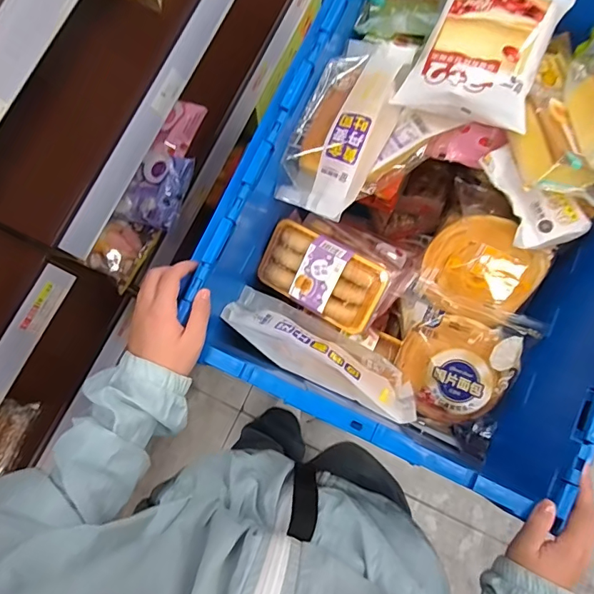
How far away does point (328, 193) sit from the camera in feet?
1.632

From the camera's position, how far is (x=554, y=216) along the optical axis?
48.6 cm

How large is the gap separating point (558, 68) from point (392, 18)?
0.210 metres

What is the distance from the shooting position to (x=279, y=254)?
0.582 metres

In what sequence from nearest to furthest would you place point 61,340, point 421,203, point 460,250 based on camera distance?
point 460,250 < point 421,203 < point 61,340

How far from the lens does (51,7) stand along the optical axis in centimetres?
38.3

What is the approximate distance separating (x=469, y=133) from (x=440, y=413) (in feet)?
1.116

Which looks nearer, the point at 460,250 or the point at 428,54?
the point at 428,54

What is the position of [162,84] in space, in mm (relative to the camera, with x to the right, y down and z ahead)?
(-180, -284, 605)

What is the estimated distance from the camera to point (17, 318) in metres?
0.549

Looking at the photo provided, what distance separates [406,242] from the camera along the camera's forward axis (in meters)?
0.754

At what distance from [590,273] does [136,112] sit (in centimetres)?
58.3

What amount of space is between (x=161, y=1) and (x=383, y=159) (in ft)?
1.264

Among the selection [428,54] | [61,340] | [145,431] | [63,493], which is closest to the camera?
[63,493]

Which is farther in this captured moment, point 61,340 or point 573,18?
point 61,340

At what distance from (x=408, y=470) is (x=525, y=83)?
3.466 ft

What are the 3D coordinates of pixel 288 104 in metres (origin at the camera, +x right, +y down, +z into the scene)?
(-0.009, -0.200, 0.472)

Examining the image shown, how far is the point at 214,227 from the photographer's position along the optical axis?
45.3cm

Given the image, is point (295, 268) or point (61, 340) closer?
point (295, 268)

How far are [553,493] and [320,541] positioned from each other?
222 mm

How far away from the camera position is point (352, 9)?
1.758 ft

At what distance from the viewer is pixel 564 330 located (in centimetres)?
52.6

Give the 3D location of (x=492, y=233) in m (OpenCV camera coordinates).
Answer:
(0.228, -0.074, 0.533)
